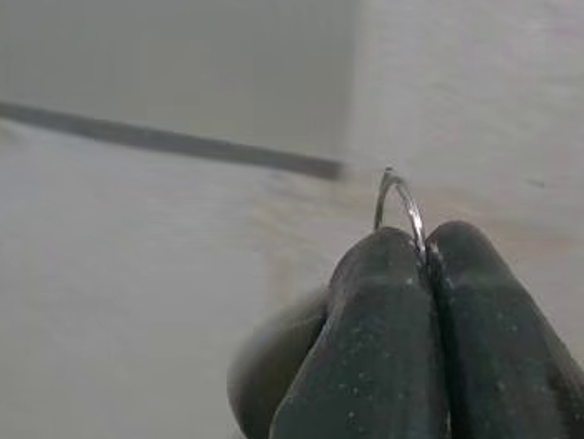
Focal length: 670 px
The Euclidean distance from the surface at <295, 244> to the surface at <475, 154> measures 4.3in.
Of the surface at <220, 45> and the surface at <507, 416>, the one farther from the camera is the surface at <220, 45>.
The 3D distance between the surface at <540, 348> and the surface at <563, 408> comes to 0.3in.
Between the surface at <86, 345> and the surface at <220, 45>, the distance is 8.3in.
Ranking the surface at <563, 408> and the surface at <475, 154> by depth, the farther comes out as the surface at <475, 154>.
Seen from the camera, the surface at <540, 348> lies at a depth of 2.6in.
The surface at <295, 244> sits 14.4in from the camera.
